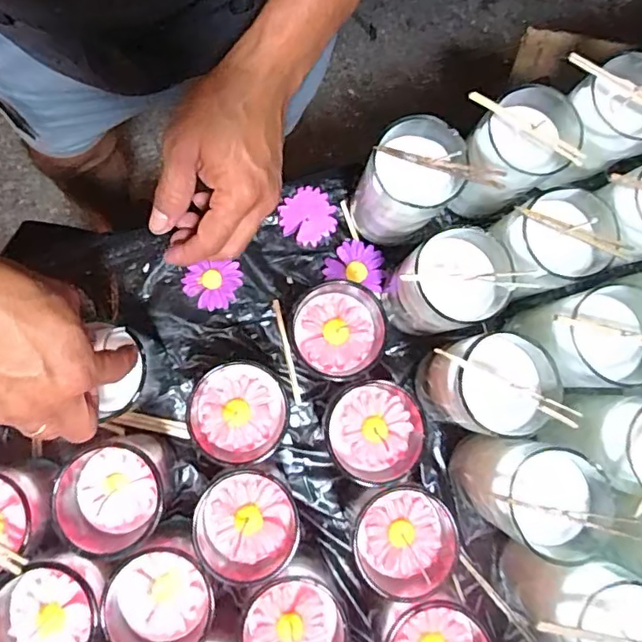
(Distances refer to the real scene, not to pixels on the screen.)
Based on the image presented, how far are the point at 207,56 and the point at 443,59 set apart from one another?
984 mm

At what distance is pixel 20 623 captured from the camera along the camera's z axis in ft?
1.247

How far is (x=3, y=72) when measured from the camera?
49.4 cm

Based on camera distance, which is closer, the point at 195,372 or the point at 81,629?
the point at 81,629

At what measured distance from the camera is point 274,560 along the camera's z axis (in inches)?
15.61

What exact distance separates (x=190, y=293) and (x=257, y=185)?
0.162m

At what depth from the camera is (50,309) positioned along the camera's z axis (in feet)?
0.982

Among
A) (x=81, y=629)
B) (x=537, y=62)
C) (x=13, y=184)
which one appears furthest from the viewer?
(x=13, y=184)

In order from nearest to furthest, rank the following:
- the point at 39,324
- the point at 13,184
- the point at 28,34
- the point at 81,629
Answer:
the point at 39,324
the point at 81,629
the point at 28,34
the point at 13,184

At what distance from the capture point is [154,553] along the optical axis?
395 millimetres

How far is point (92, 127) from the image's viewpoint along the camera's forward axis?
595 millimetres

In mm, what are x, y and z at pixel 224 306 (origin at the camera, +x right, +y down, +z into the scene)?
(-84, -14, 475)

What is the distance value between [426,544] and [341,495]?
0.090 m

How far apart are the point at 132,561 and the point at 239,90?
1.060 feet

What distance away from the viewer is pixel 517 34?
1.270 meters

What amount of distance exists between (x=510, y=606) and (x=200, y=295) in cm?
35.1

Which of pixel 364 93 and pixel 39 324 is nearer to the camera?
pixel 39 324

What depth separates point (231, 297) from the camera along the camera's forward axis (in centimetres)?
47.7

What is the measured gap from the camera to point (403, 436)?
42.0 centimetres

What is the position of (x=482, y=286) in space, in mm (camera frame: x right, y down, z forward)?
(115, -26, 398)

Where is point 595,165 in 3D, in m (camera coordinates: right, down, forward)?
(0.218, -0.125, 0.436)

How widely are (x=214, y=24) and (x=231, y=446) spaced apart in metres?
0.338

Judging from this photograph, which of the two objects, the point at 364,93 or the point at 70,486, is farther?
the point at 364,93
